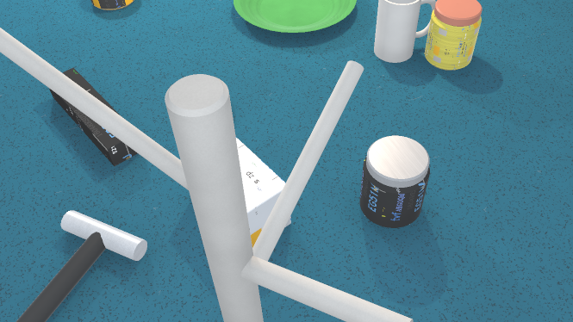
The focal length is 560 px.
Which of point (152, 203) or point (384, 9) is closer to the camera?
point (152, 203)

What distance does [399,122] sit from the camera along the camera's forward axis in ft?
2.700

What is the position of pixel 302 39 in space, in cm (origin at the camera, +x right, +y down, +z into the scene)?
(2.9, -21.2, 97.2)

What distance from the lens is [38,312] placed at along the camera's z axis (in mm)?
610

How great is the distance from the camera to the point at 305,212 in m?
0.718

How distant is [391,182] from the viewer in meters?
0.631

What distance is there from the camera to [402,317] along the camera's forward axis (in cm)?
26.8

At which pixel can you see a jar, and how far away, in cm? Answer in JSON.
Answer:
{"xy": [453, 32], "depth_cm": 84.1}

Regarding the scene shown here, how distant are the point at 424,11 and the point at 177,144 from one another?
876 mm

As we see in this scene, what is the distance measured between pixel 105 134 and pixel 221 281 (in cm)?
52.1

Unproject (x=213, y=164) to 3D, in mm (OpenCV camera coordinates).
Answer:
(-31, 1, 239)

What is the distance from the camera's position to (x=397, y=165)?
2.100 feet

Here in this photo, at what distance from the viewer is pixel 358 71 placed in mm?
383

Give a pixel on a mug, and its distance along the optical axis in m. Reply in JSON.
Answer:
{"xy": [399, 21], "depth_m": 0.860}

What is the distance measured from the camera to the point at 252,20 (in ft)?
3.218

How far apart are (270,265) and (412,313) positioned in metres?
0.365

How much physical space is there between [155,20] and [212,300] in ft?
1.938
